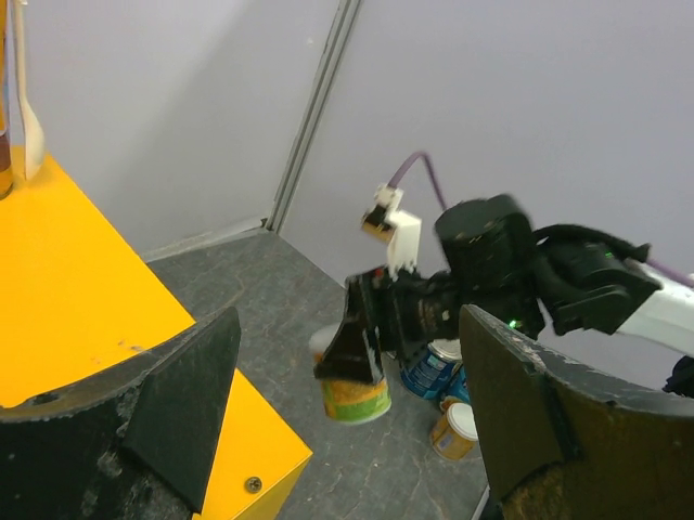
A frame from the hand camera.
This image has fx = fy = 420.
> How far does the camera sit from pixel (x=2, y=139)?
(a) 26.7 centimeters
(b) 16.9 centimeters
a
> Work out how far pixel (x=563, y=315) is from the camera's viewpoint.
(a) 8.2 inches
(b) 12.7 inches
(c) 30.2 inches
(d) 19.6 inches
b
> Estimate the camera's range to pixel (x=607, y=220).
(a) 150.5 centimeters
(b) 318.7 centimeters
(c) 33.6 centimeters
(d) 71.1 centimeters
d
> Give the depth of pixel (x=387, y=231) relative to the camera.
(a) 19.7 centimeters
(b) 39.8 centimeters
b
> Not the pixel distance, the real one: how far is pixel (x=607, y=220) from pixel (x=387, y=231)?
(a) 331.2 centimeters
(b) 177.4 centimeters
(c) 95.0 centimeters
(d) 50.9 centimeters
d
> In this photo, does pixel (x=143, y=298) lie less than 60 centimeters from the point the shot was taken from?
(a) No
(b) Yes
b
